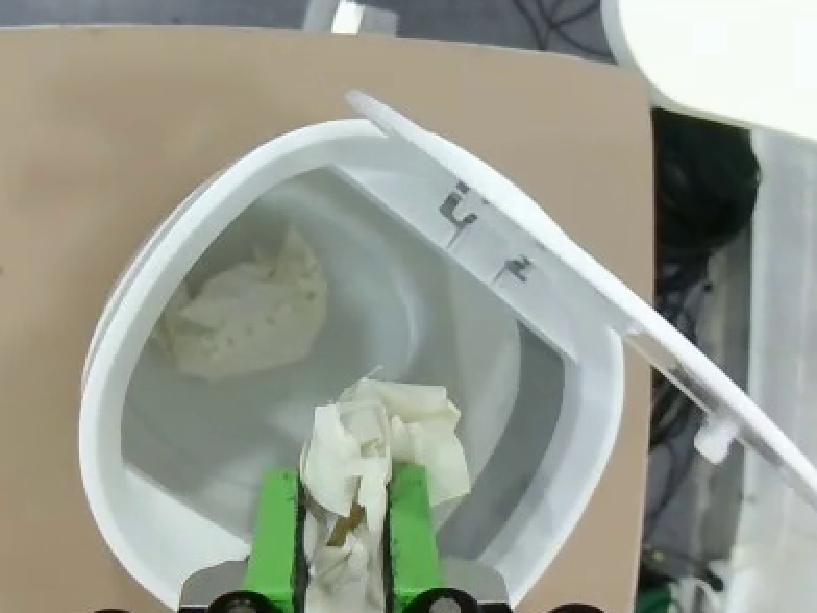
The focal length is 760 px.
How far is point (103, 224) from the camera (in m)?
0.281
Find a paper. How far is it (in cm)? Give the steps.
Pixel: (257, 313)
Opposite edges: (172, 358), (323, 278)
Size in pixels = sqrt((323 - 172)^2 + (358 - 278)^2) = 171 px
Real size: about 6.3 cm
Distance = focal length * real size / size in pixels = 760 * 6.3 / 171 = 28.0 cm
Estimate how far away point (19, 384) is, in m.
0.275
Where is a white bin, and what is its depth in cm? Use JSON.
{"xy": [447, 234], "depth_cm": 18.9}
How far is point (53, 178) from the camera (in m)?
0.273
